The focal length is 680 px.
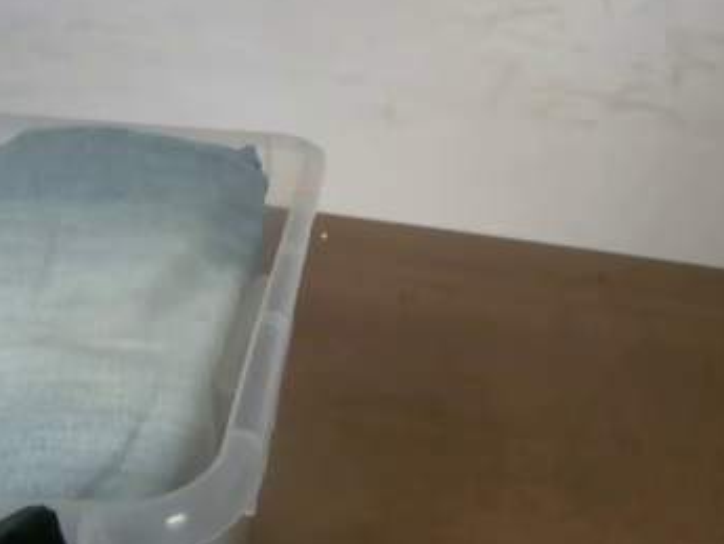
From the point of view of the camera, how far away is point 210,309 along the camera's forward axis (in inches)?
10.39

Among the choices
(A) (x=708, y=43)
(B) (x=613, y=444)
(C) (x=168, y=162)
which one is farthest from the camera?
(A) (x=708, y=43)

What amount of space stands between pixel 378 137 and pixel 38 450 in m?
0.452

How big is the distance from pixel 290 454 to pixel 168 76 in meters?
0.397

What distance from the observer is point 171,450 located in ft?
0.704

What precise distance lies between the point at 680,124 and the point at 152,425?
0.511m

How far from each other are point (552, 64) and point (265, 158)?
304mm

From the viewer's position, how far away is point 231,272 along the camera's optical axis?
0.282 metres

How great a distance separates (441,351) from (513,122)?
0.781 feet

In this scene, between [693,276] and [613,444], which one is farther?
[693,276]

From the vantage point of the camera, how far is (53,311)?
252 mm

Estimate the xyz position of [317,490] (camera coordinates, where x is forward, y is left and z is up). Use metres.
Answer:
(0.336, 0.022, -0.108)

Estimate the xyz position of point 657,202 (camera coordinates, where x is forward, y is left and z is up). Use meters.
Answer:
(0.596, -0.263, 0.061)

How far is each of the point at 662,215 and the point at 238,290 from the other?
458 millimetres

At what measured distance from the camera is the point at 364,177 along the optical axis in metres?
0.630

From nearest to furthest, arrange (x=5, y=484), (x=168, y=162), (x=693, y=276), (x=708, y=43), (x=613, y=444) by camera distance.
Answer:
(x=5, y=484) < (x=168, y=162) < (x=613, y=444) < (x=708, y=43) < (x=693, y=276)

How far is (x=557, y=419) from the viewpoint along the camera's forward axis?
1.305ft

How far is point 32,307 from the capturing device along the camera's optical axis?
0.832 feet

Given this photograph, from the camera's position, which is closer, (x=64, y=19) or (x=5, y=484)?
(x=5, y=484)

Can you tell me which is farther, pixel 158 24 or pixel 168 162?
pixel 158 24

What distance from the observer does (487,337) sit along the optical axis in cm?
47.5

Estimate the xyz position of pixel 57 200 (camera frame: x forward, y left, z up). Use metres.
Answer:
(0.297, 0.130, 0.030)

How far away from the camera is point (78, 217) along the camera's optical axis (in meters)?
0.290
